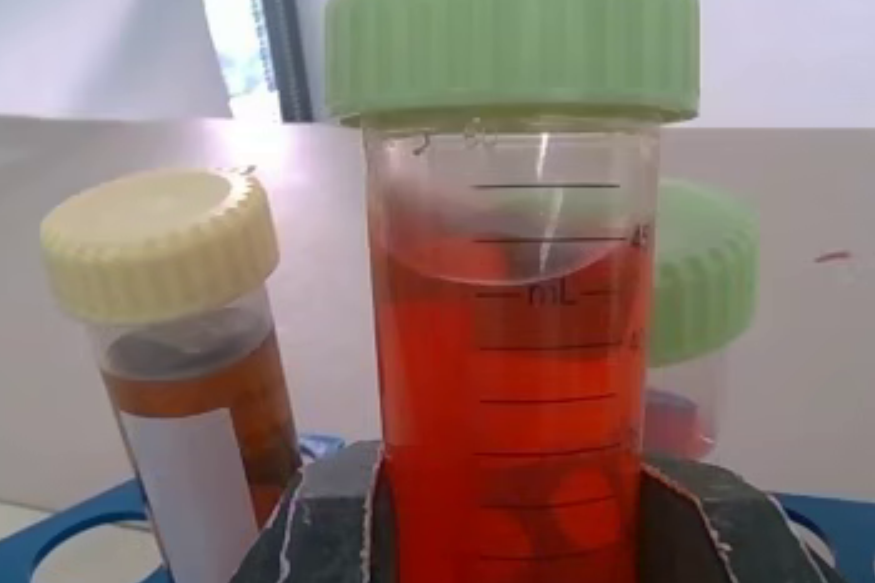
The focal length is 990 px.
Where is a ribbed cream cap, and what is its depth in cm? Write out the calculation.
Pixel: (148, 248)
Edges: (48, 273), (271, 218)
Size in pixels = sqrt((271 - 48)^2 + (273 - 218)^2) = 230 px
Real size ≈ 3.2 cm
Distance from the camera = focal length * real size / size in pixels = 990 * 3.2 / 230 = 13.8 cm
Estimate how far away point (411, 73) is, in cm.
7.6
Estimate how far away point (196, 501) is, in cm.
15.1
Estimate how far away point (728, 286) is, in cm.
12.2
